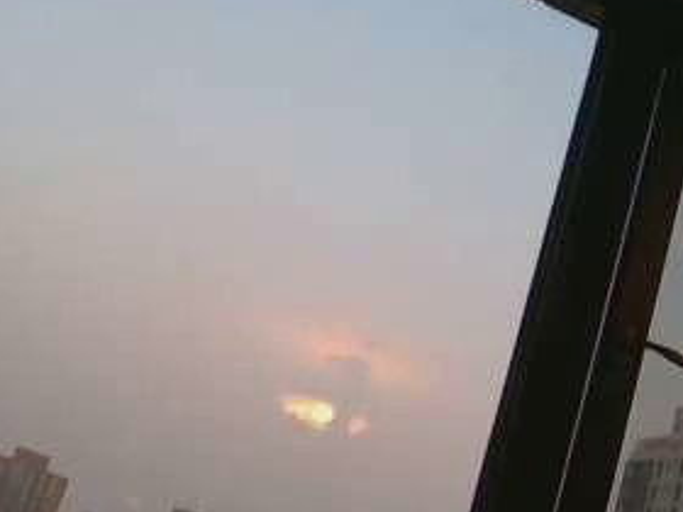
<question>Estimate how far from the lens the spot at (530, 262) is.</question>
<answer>52.0 inches</answer>
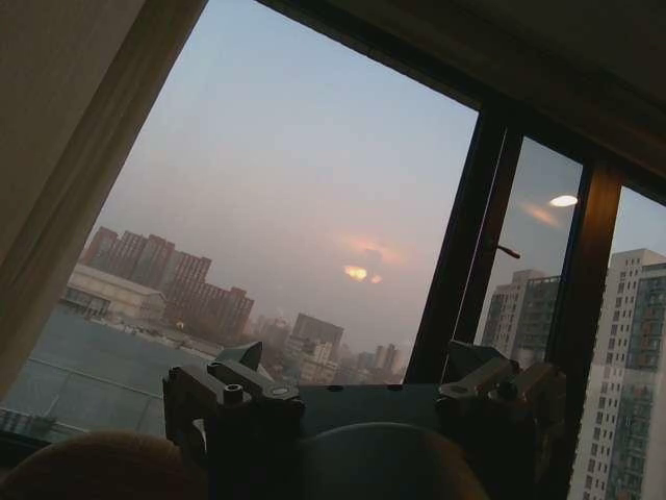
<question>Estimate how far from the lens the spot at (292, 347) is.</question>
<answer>44.2 inches</answer>
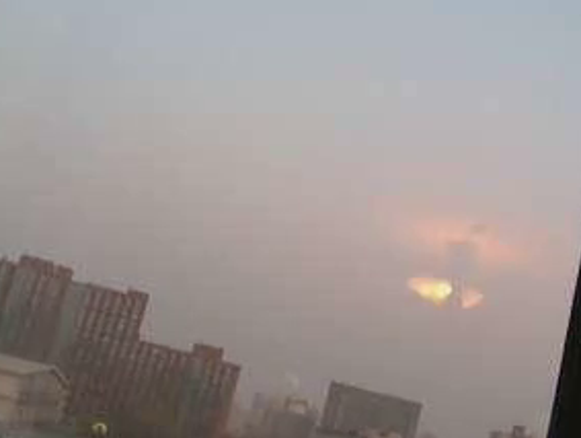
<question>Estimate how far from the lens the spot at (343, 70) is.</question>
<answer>47.8 inches</answer>
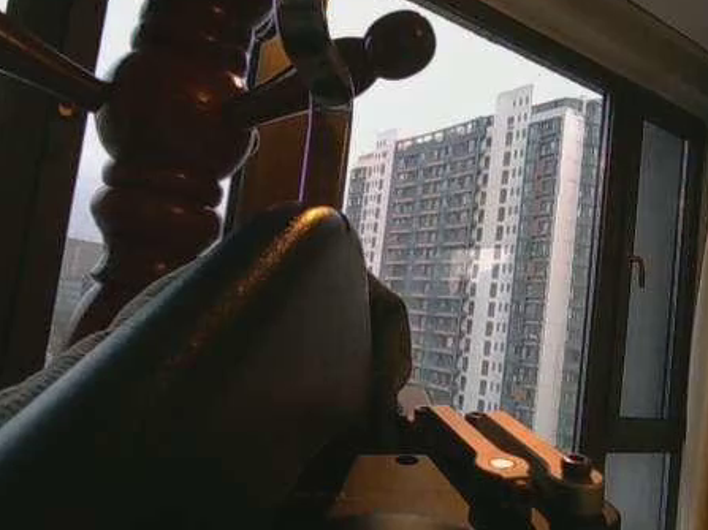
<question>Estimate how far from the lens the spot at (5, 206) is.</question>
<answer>48.4 inches</answer>
